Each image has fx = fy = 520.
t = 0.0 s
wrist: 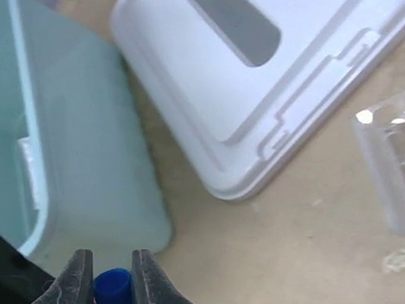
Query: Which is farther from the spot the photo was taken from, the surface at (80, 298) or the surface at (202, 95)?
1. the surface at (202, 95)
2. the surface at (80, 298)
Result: 1
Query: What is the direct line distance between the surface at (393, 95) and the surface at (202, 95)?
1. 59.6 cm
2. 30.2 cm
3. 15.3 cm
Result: 3
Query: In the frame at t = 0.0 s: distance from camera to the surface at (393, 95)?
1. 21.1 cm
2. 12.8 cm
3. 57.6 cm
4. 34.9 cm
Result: 4
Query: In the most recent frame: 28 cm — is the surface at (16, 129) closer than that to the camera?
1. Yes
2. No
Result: 2
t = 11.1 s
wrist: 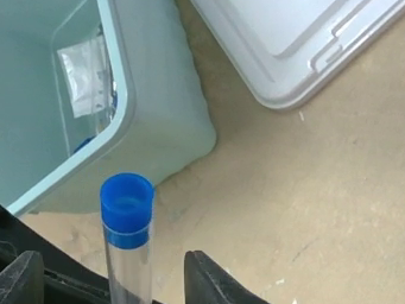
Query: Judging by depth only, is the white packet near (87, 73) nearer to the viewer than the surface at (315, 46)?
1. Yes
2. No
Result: 2
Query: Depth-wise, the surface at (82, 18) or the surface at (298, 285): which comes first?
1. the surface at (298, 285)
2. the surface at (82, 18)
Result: 1
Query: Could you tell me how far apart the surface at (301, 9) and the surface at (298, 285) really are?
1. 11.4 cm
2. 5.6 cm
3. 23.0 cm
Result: 3
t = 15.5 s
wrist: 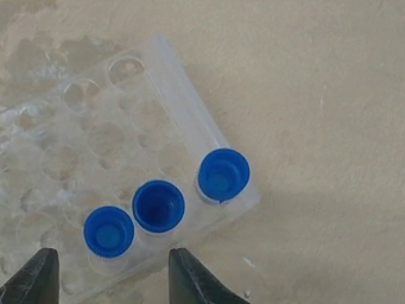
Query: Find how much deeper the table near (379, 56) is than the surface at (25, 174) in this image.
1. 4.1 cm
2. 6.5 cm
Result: 1
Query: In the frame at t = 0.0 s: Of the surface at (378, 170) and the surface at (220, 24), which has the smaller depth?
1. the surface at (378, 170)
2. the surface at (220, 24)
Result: 1
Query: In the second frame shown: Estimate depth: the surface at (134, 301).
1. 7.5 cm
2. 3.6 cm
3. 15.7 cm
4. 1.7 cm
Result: 3
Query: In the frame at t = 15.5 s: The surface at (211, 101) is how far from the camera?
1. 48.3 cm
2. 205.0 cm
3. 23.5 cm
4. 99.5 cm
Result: 3
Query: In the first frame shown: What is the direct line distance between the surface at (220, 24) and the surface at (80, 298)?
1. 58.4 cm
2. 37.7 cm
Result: 2
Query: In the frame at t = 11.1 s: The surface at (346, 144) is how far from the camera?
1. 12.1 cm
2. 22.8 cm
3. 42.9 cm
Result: 3
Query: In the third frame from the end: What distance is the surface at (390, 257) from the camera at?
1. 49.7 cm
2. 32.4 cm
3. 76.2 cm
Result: 2
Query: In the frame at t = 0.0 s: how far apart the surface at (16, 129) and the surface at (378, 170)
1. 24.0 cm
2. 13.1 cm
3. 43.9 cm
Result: 3
